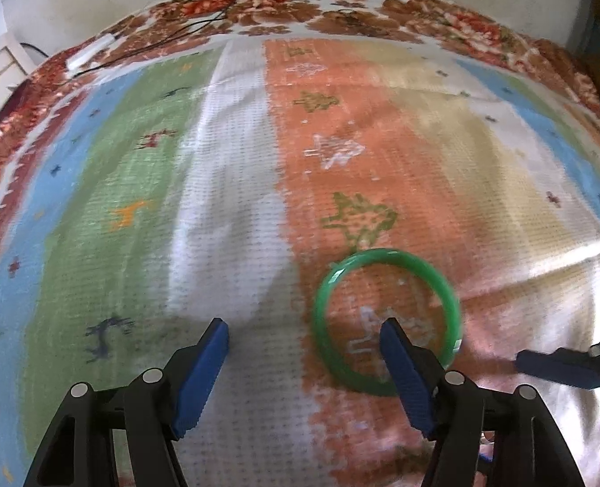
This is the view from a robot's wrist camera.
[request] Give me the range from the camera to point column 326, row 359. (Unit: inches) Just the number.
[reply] 4.3
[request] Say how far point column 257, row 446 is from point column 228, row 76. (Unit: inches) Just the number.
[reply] 12.6
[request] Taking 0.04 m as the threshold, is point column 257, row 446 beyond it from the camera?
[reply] Yes.
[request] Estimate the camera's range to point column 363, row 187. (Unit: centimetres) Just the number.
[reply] 16.4
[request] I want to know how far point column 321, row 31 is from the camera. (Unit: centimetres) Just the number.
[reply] 36.9
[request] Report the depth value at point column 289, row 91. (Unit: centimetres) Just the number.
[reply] 23.0
